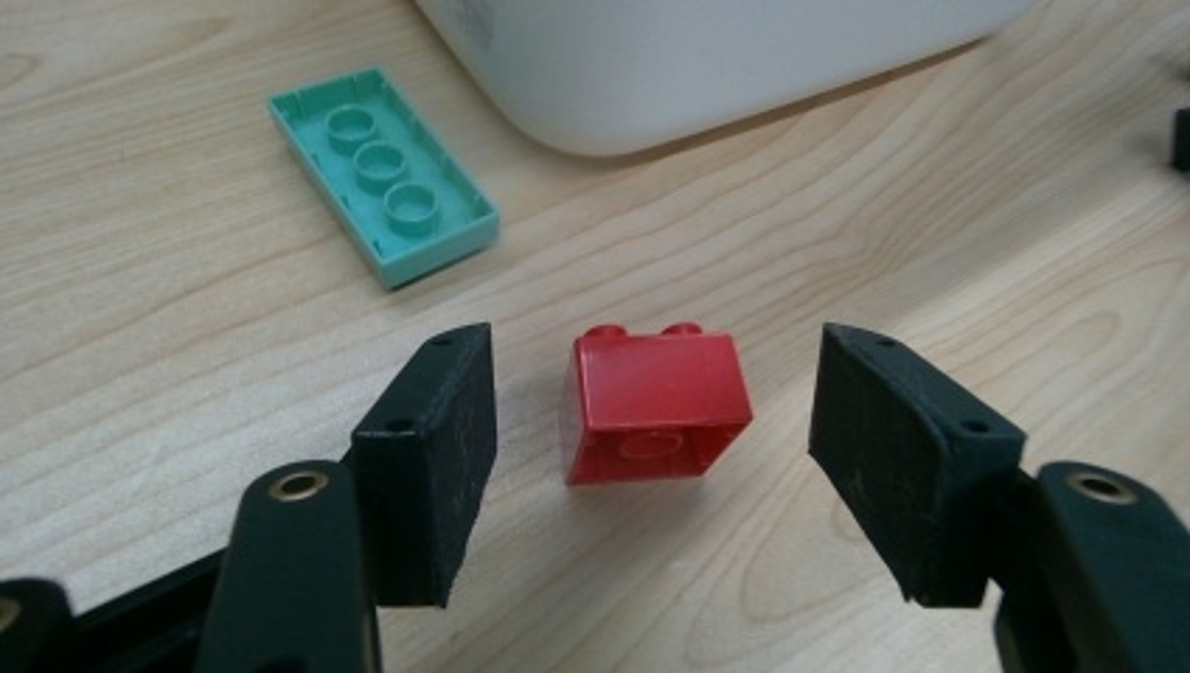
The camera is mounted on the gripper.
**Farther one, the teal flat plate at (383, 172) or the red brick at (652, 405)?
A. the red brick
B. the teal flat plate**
B

